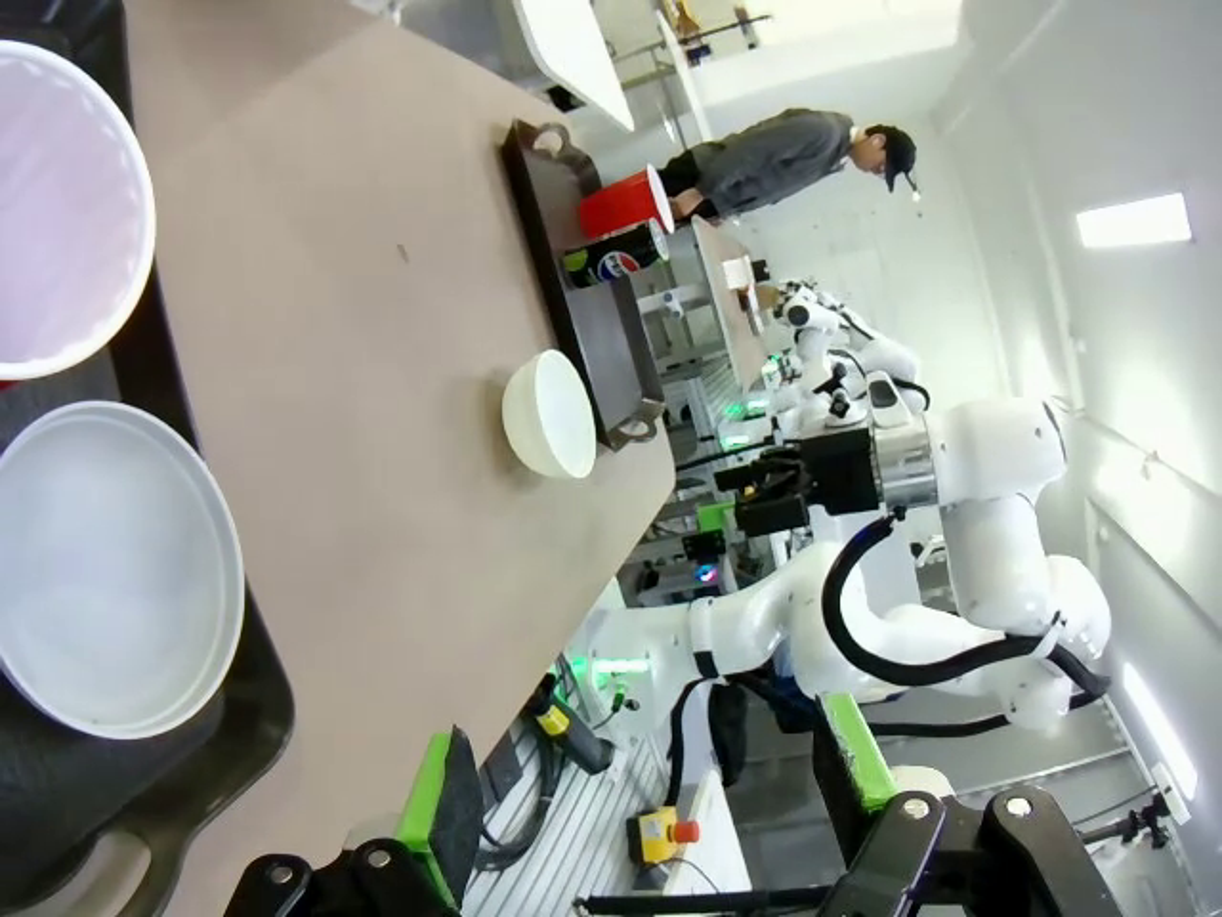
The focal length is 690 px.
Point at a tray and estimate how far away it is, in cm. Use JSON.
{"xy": [596, 319], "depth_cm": 86.8}
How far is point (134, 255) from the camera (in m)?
0.174
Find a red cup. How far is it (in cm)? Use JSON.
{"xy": [631, 201], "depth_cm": 85.0}
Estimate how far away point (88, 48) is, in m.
0.228
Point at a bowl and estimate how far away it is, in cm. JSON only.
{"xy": [545, 405], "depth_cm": 57.8}
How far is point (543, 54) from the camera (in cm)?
93.7
